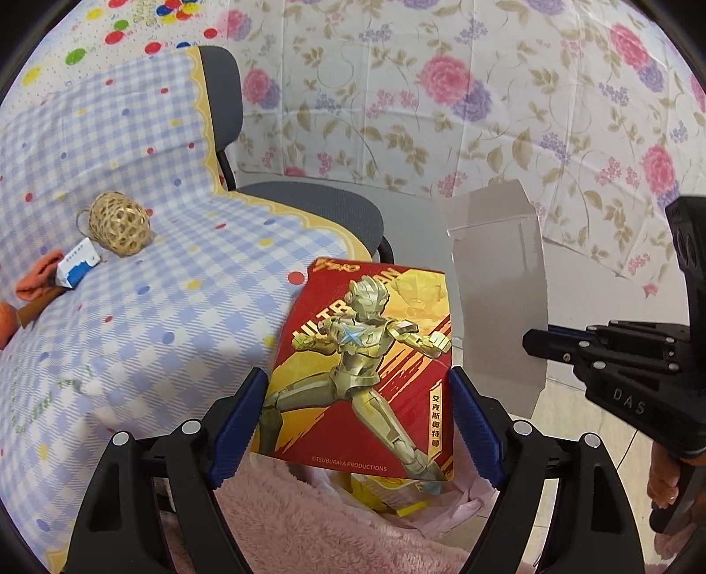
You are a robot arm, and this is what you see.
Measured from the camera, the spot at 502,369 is 19.1 cm away.
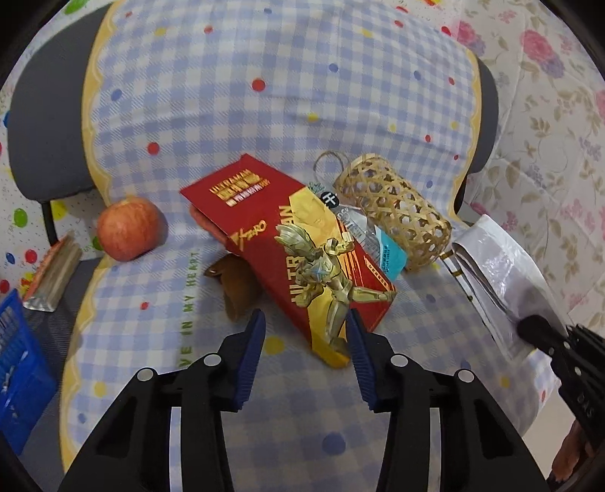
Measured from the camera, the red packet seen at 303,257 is 16.3 cm away.
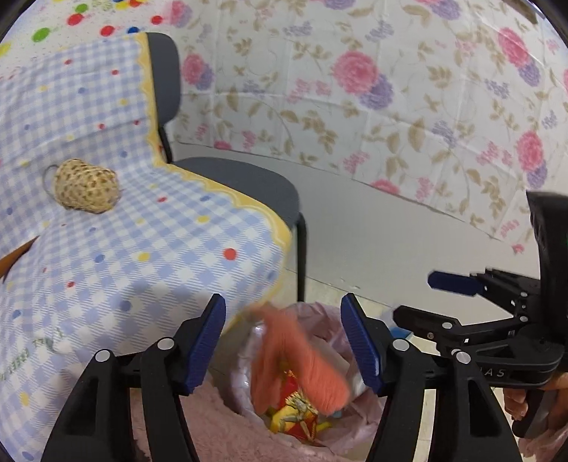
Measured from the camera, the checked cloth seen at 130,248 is 22.3 cm away.
